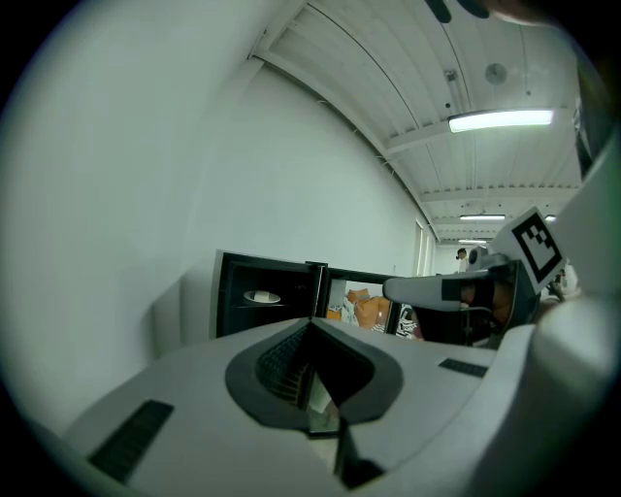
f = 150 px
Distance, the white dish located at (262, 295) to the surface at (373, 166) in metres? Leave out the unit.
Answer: 2.09
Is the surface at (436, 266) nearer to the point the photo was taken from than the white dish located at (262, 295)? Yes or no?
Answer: No
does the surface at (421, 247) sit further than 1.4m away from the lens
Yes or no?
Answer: Yes
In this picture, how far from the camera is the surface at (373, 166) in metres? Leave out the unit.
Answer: 1.78
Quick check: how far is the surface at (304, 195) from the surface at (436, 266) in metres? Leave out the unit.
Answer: 5.99
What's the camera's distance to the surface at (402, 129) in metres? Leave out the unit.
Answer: 1.45
